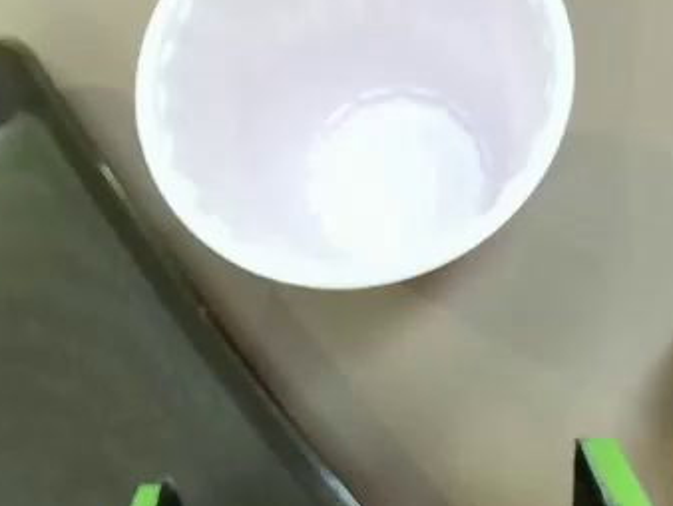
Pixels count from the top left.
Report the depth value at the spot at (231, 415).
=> 231mm
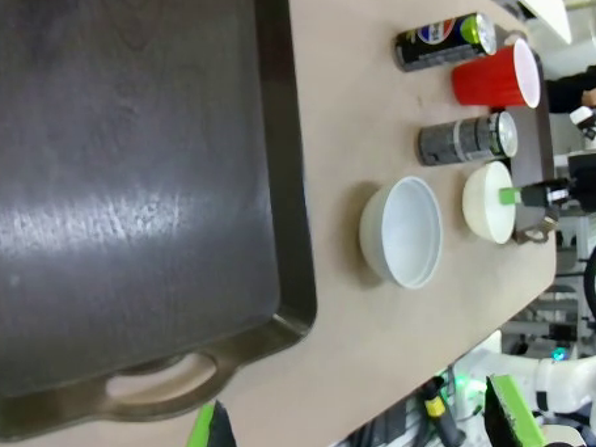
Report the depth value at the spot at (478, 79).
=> 552mm
